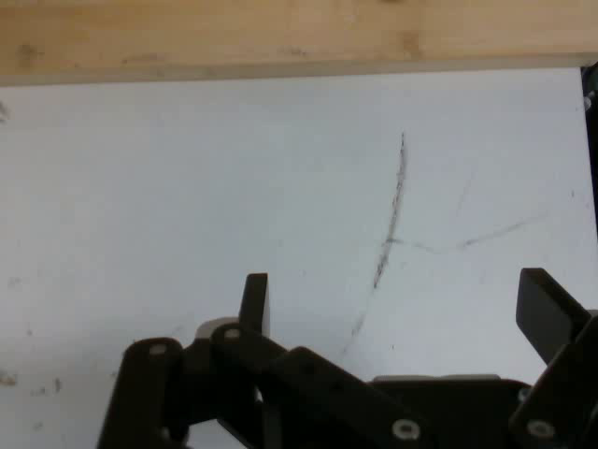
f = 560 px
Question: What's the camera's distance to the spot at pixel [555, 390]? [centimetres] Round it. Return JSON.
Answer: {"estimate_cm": 11}

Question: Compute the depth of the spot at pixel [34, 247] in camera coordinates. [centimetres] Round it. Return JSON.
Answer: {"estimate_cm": 32}

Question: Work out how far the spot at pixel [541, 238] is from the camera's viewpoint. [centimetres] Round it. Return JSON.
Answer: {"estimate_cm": 34}

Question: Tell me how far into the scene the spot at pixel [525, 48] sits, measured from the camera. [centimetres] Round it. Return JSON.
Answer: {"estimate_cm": 35}

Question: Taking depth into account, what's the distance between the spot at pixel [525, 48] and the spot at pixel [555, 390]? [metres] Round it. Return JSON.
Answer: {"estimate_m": 0.30}

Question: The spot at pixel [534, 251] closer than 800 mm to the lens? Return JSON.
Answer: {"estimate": true}

